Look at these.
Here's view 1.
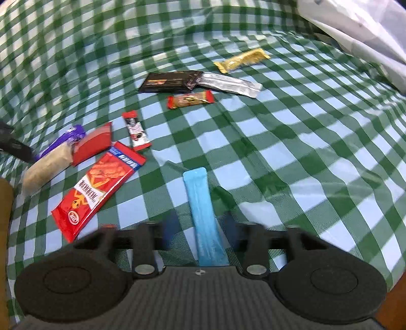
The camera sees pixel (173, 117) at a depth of twenty-seven centimetres.
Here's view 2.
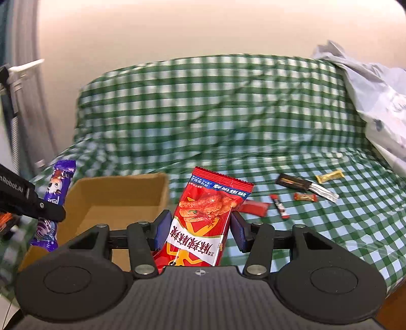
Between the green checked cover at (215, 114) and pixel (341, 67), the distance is sixty-seven centimetres.
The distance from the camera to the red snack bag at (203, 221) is fourteen centimetres.
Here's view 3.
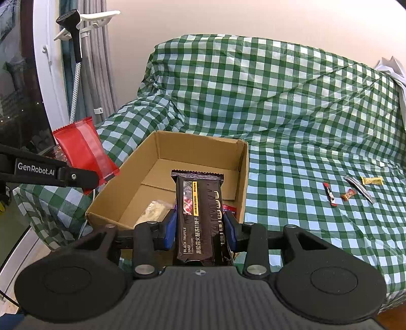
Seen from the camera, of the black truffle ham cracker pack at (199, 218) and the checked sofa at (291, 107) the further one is the checked sofa.
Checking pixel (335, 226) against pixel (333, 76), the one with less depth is pixel (335, 226).
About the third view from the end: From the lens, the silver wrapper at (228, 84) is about twenty-nine centimetres away.
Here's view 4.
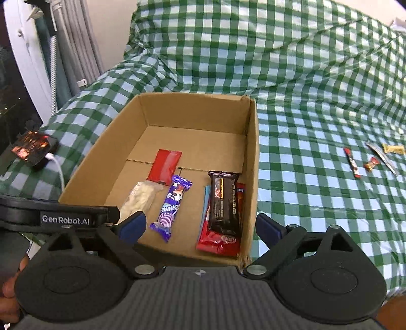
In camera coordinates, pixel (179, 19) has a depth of fifty centimetres.
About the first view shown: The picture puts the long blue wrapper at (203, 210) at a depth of sixteen centimetres.
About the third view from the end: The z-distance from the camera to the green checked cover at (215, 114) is sixty-nine centimetres.
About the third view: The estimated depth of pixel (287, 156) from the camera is sixty-seven centimetres.
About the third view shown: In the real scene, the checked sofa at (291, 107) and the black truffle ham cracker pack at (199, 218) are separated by sixty-nine centimetres, point to point.
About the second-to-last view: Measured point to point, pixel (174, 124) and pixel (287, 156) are forty-six centimetres apart.
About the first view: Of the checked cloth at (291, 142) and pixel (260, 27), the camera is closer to the checked cloth at (291, 142).
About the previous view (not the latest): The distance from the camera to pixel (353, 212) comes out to forty-three centimetres.
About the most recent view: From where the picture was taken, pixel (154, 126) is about forty-nine centimetres away.
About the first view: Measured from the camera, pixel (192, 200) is seventeen centimetres away.
